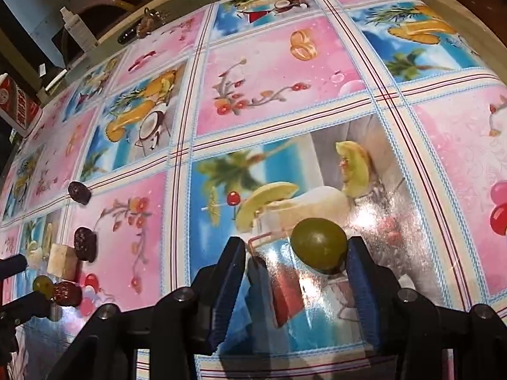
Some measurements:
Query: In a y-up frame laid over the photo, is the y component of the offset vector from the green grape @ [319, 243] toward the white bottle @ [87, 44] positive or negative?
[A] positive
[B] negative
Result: A
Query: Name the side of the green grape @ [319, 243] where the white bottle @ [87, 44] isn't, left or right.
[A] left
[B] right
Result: B
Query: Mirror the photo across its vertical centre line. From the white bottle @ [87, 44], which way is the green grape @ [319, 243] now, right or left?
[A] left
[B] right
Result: A
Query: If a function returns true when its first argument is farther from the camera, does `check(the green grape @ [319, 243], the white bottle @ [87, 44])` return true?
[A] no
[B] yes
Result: A
